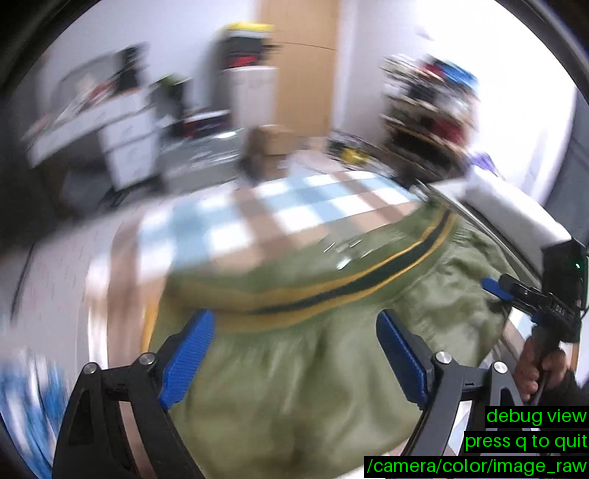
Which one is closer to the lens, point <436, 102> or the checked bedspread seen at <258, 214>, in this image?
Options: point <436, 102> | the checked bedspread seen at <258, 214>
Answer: the checked bedspread seen at <258, 214>
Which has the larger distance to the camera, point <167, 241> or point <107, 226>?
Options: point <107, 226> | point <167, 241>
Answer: point <107, 226>
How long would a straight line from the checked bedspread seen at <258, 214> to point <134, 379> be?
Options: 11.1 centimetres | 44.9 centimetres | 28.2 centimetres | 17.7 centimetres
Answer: 44.9 centimetres
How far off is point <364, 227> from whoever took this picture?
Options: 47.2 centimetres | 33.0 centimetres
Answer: 47.2 centimetres
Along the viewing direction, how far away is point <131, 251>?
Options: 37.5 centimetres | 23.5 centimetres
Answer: 37.5 centimetres
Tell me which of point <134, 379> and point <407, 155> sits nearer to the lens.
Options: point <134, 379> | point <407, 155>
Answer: point <134, 379>
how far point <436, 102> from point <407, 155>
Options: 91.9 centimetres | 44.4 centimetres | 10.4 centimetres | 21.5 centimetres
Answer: 44.4 centimetres
